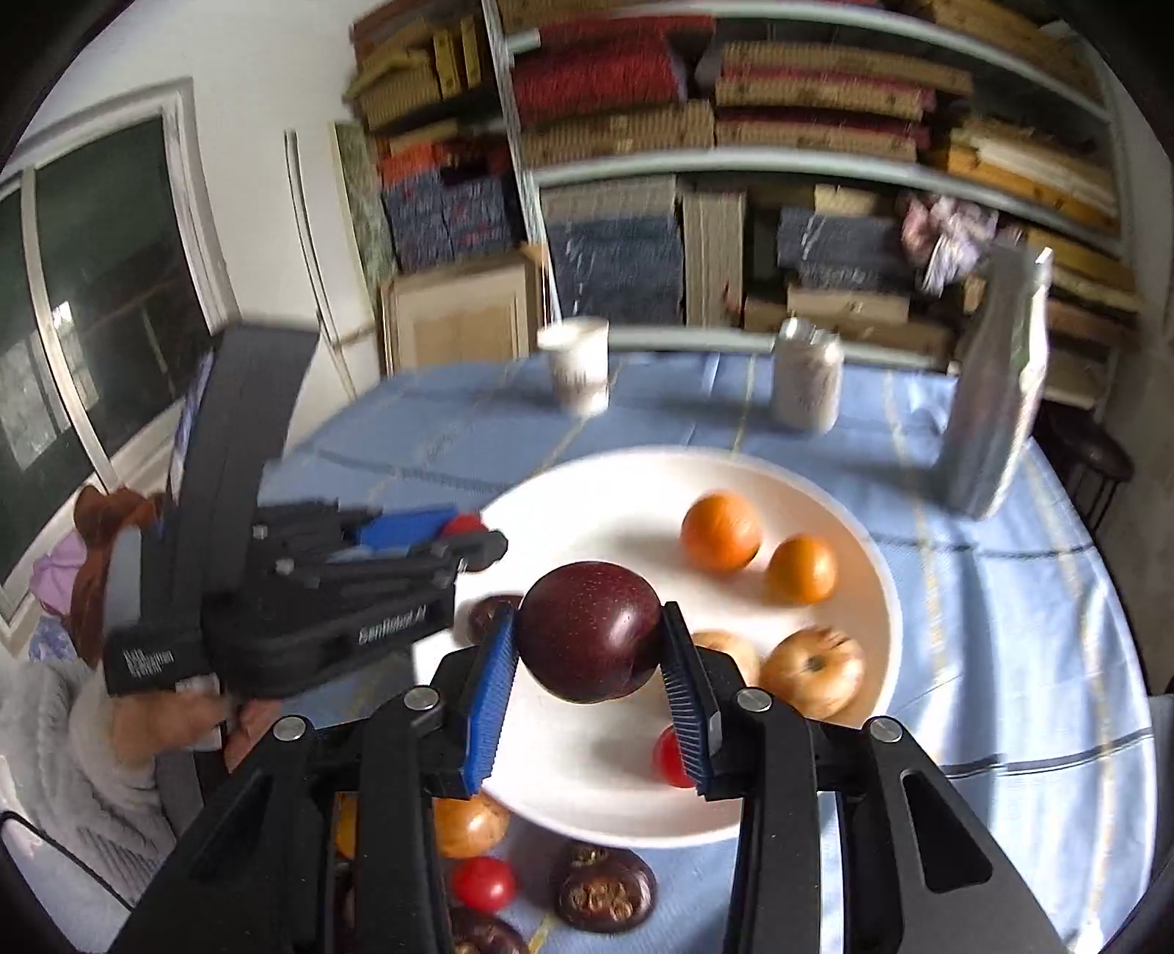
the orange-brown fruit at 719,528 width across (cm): 4.7
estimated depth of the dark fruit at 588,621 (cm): 10.4
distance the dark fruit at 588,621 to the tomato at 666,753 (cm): 9.9
